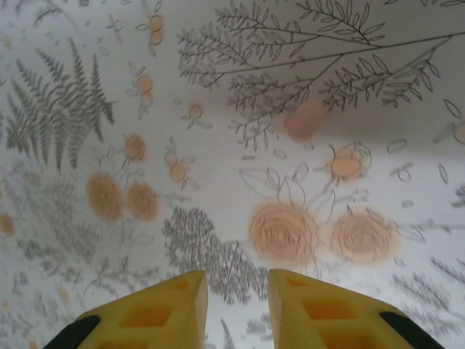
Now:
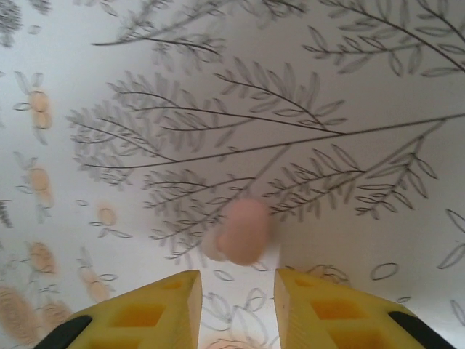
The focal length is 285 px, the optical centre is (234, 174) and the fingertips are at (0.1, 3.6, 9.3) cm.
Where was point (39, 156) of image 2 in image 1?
[148, 66]
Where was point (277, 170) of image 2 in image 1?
[331, 73]
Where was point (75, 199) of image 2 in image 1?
[172, 99]
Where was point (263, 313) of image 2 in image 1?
[305, 182]
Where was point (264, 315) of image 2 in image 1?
[306, 183]
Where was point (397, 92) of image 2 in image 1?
[421, 17]
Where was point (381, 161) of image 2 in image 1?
[404, 65]
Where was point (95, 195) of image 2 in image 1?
[189, 95]
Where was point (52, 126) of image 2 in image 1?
[163, 42]
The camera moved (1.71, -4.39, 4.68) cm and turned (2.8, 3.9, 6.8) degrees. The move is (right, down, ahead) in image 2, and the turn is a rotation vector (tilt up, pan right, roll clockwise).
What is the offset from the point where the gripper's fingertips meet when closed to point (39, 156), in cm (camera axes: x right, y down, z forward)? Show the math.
Same point in image 1: (148, 66)
Lens distortion: small
Corrected for the turn = (148, 66) rotated by (-2.8, -3.9, -6.8) degrees = (116, 91)
Shift in x = 116 − 39 = 77 px
Pixels from centre = 116 − 234 = -118 px
Depth = (focal length × move right − pixels from centre × move ahead) / shift = (285 × 1.71 − (-118) × 4.68) / 77 = (487.35 − (-552.24)) / 77 = 1039.59 / 77 = 13.5 cm
Right of the camera ≈ -9.4 cm
Down from the camera ≈ -0.8 cm
From the fingertips = (right, down, depth) − fingertips = (-9.4, -0.8, 13.5) − (0.1, 3.6, 9.3) = (-9.5, -4.4, 4.2) cm
Between the fingers? no
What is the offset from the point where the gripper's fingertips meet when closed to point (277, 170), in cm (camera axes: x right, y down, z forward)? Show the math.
Same point in image 1: (331, 73)
Lens distortion: small
Corrected for the turn = (331, 73) rotated by (-2.8, -3.9, -6.8) degrees = (297, 81)
Shift in y = 81 − 170 = -89 px
Pixels from centre = 81 − 174 = -93 px
Depth = (focal length × move down − pixels from centre × move ahead) / shift = (285 × (-4.39) − (-93) × 4.68) / (-89) = (-1251.15 − (-435.24)) / (-89) = -815.91 / (-89) = 9.2 cm
Right of the camera = (x − centre x) × depth / focal length = (277 − 234) × 9.2 / 285 = 1.4 cm
Down from the camera = (y − centre y) × depth / focal length = (170 − 174) × 9.2 / 285 = -0.1 cm
From the fingertips = (right, down, depth) − fingertips = (1.4, -0.1, 9.2) − (0.1, 3.6, 9.3) = (1.3, -3.7, -0.1) cm
Between the fingers? no
